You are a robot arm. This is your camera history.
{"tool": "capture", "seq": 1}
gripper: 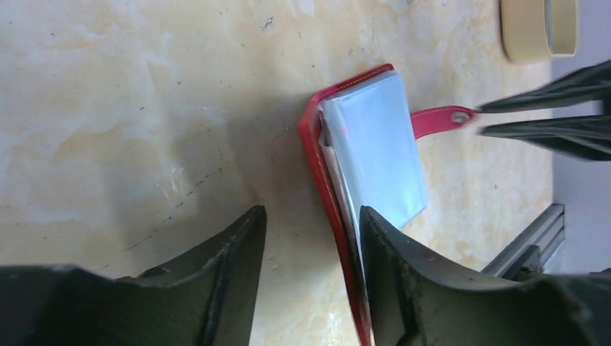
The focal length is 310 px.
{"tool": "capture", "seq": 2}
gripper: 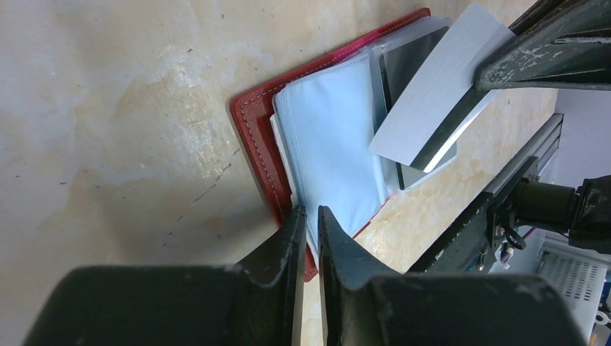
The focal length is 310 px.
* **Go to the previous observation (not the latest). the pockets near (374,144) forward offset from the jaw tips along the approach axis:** 5.2 centimeters
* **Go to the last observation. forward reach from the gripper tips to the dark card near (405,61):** 7.4 centimeters
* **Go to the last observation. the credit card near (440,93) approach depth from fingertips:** 6.0 centimeters
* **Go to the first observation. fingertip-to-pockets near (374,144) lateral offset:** 3.8 centimeters to the right
